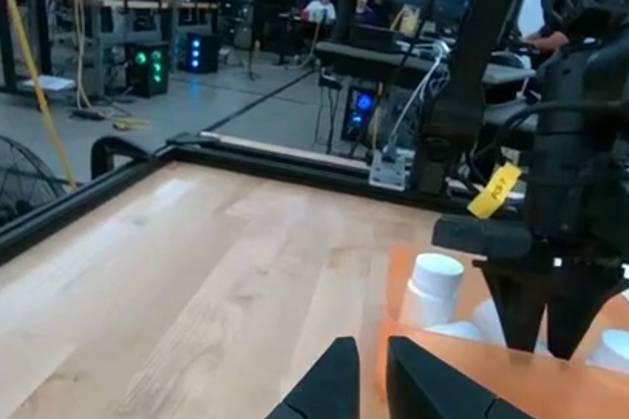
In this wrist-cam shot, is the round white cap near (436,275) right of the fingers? yes
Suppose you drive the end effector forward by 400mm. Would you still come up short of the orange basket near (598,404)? no
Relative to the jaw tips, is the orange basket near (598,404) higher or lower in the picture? The orange basket near (598,404) is lower in the picture.
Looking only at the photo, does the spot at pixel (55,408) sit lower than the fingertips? Yes.
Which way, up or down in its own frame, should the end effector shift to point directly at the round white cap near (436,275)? Shift down.
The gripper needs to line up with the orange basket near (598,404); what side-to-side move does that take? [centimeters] Estimate: 16cm right.
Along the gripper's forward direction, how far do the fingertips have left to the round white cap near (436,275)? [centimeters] Approx. 23cm.
